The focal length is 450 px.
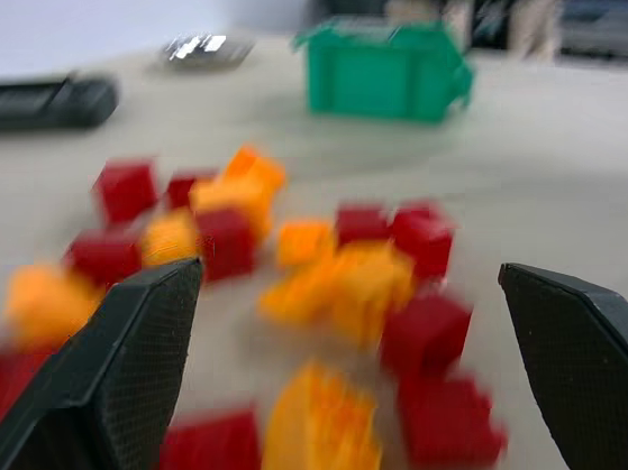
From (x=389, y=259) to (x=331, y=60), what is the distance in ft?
0.990

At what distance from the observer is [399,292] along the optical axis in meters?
0.195

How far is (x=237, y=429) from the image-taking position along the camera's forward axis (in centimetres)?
14.6

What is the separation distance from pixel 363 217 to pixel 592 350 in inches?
7.31

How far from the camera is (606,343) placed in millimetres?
66

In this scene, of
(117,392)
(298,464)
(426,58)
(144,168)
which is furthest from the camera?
(426,58)

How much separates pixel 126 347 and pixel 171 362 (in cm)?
1.8

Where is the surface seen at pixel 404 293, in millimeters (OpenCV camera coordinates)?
(41, 26, 197)

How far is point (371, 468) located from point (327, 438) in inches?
0.64

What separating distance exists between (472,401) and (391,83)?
350mm

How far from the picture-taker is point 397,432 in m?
0.162

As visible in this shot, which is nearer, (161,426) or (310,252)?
(161,426)

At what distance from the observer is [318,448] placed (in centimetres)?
12.8

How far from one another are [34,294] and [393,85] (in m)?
0.364

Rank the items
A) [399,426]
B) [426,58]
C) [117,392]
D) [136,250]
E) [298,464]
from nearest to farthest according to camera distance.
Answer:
[117,392] → [298,464] → [399,426] → [136,250] → [426,58]

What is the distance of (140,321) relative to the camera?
69mm

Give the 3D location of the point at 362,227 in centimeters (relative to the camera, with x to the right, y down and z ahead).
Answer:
(2.6, -0.4, 24.4)

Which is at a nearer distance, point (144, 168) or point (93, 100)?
point (144, 168)

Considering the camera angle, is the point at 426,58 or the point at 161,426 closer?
the point at 161,426

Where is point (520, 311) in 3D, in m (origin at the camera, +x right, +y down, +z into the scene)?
(0.044, 0.016, 0.092)

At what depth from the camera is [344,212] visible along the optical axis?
25.6cm

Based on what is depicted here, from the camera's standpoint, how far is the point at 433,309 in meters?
0.183

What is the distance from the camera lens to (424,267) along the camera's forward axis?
0.762ft
